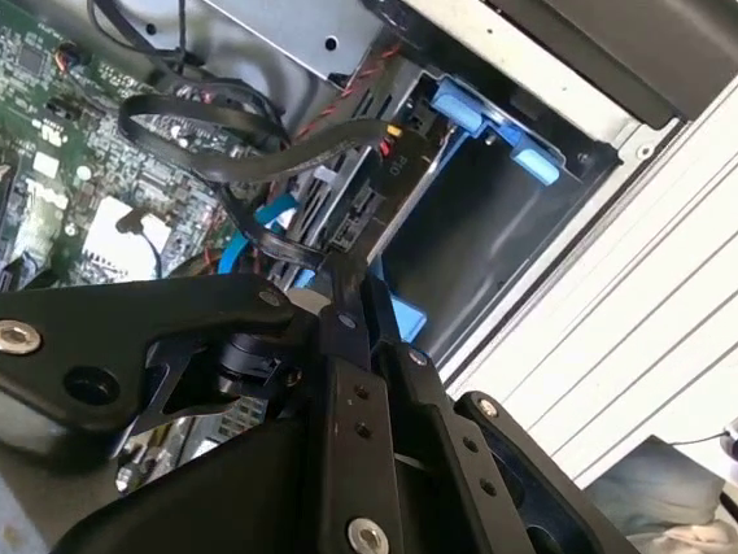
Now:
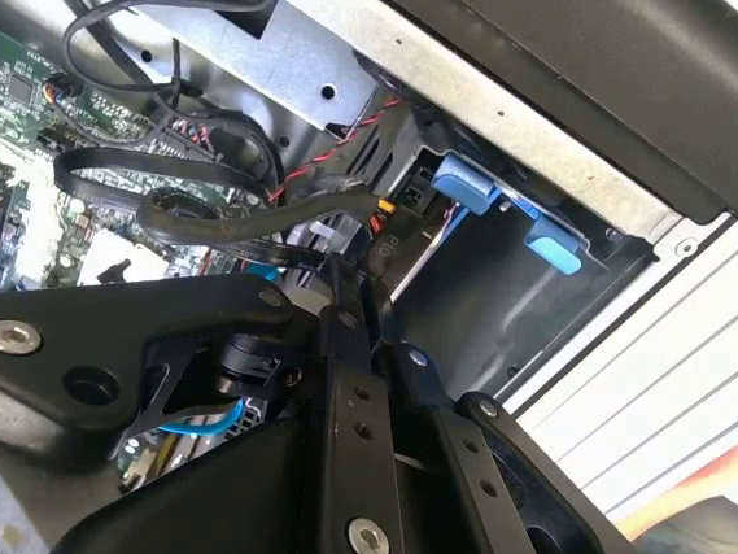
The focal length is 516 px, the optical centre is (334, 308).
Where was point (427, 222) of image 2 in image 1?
[430, 143]
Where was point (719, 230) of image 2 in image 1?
[670, 134]
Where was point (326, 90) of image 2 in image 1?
[329, 42]
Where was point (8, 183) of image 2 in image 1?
[15, 152]
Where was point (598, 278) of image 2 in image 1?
[574, 194]
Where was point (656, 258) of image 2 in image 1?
[621, 162]
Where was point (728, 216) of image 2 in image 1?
[677, 120]
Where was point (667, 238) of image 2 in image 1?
[629, 142]
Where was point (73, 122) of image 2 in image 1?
[81, 91]
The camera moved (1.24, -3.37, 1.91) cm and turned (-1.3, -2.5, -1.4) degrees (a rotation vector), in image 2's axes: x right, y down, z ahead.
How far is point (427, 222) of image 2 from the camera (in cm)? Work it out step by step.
Same point in image 1: (430, 143)
Lens distortion: small
With the camera's turn undone = (430, 143) rotated by (1.3, 2.5, 1.4) degrees = (459, 131)
Disparity in y = 131 − 222 = -91 px
Pixels from centre = 131 − 308 = -177 px
Depth = (focal length × move down − pixels from centre × move ahead) / disparity = (516 × (-3.37) − (-177) × 1.91) / (-91) = (-1738.92 − (-338.07)) / (-91) = -1400.85 / (-91) = 15.4 cm
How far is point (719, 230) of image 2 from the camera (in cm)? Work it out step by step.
Same point in image 1: (670, 134)
Lens distortion: small
With the camera's turn undone = (670, 134) rotated by (1.3, 2.5, 1.4) degrees = (710, 124)
Disparity in y = 124 − 230 = -106 px
Pixels from centre = 124 − 308 = -184 px
Depth = (focal length × move down − pixels from centre × move ahead) / disparity = (516 × (-3.37) − (-184) × 1.91) / (-106) = (-1738.92 − (-351.44)) / (-106) = -1387.48 / (-106) = 13.1 cm
